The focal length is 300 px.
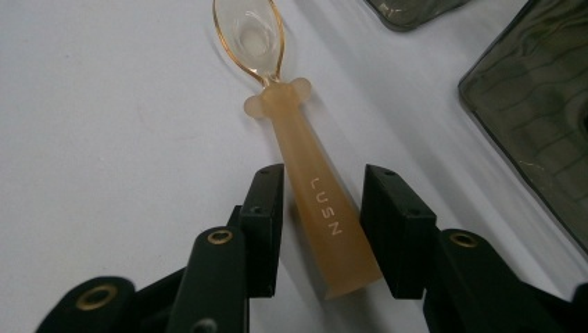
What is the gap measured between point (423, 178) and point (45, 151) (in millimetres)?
147

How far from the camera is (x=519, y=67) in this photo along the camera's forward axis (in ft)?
0.312

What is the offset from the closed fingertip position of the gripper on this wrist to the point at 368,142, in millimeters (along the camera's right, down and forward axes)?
(20, -16, 5)

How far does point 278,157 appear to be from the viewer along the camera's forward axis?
0.353ft

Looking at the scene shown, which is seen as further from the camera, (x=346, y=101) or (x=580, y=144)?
(x=346, y=101)

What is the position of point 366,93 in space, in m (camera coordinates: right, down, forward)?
(0.030, -0.030, 0.125)

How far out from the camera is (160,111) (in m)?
0.124

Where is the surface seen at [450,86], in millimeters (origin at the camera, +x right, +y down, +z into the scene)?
(65, -33, 125)

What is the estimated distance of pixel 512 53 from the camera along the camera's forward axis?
9.6cm

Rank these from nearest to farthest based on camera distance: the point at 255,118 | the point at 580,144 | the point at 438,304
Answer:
the point at 438,304 < the point at 580,144 < the point at 255,118

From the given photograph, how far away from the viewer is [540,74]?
90 millimetres

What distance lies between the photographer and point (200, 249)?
6.1 centimetres

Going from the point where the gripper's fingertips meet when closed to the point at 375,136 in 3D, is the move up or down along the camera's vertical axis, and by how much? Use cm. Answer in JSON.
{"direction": "up", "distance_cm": 1.8}

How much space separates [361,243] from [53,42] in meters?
0.161

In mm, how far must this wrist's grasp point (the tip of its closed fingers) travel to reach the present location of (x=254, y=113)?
38

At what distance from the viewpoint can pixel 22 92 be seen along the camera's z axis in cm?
12.9

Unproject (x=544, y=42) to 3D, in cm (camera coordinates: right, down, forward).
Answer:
(7.2, -3.6, 8.6)

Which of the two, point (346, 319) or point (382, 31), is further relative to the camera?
point (382, 31)

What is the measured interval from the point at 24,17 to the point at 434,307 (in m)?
0.204

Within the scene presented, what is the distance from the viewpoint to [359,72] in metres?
0.128

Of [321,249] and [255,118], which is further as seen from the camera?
[255,118]

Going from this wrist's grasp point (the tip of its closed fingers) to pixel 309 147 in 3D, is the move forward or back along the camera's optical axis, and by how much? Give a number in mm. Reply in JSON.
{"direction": "back", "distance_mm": 19}

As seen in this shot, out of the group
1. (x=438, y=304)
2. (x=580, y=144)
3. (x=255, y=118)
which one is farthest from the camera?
(x=255, y=118)

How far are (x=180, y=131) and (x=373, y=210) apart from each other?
0.081 meters

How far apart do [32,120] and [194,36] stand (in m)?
0.076

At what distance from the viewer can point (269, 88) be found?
10.7 centimetres
